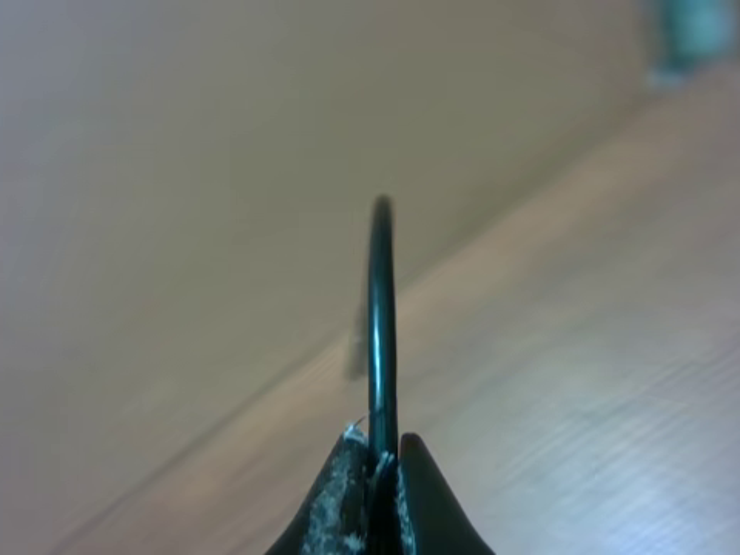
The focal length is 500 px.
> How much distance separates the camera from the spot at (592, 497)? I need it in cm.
39
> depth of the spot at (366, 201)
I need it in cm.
52
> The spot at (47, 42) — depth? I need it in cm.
36
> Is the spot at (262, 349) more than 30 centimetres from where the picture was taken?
yep
